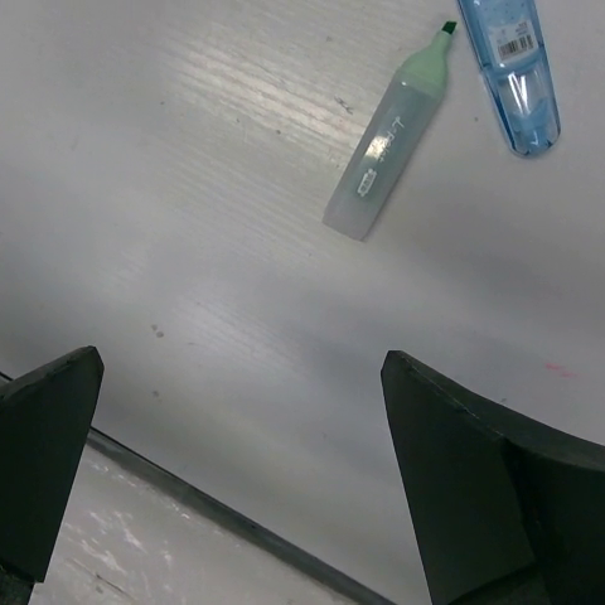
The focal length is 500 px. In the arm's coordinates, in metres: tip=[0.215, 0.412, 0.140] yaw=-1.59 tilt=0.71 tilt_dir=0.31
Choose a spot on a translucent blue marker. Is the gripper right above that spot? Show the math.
Translucent blue marker: at (513, 62)
Going straight down, the gripper lands at: (310, 288)
Gap right in the image ≈ 0.087 m
Gap up in the image ≈ 0.104 m
Image right, in the arm's axes = (cos(yaw), sin(yaw)) = (cos(-1.59), sin(-1.59)) = (-0.019, -1.000)
Image up, in the arm's axes = (-sin(yaw), cos(yaw)) = (1.000, -0.019)
Move = gap right × image right + gap up × image up = 0.087 × (-0.019, -1.000) + 0.104 × (1.000, -0.019) = (0.102, -0.089) m
Goal = tip + move = (0.215, 0.412) + (0.102, -0.089) = (0.317, 0.323) m
Length of the move = √(0.102² + (-0.089)²) = 0.135 m
Lined up (within 0.02 m)? 0.135 ≥ 0.02, so no
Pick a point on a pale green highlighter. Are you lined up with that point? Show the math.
Pale green highlighter: at (388, 136)
Going straight down, the gripper lands at: (310, 288)
Gap right in the image ≈ 0.038 m
Gap up in the image ≈ 0.075 m
Image right, in the arm's axes = (cos(yaw), sin(yaw)) = (cos(-1.59), sin(-1.59)) = (-0.019, -1.000)
Image up, in the arm's axes = (-sin(yaw), cos(yaw)) = (1.000, -0.019)
Move = gap right × image right + gap up × image up = 0.038 × (-0.019, -1.000) + 0.075 × (1.000, -0.019) = (0.074, -0.039) m
Goal = tip + move = (0.215, 0.412) + (0.074, -0.039) = (0.289, 0.373) m
Length of the move = √(0.074² + (-0.039)²) = 0.084 m
Lined up (within 0.02 m)? 0.084 ≥ 0.02, so no
